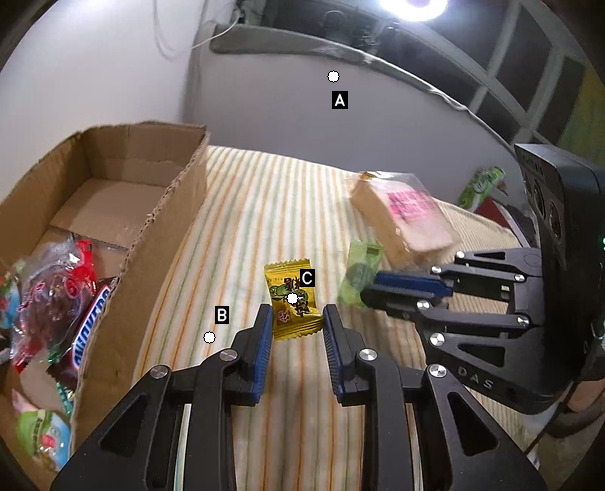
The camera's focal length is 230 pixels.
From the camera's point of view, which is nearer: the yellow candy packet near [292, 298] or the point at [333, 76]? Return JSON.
{"result": "yellow candy packet near [292, 298]"}

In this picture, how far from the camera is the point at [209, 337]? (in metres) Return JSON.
{"result_m": 0.124}

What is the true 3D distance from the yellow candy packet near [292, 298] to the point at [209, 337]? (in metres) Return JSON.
{"result_m": 0.055}

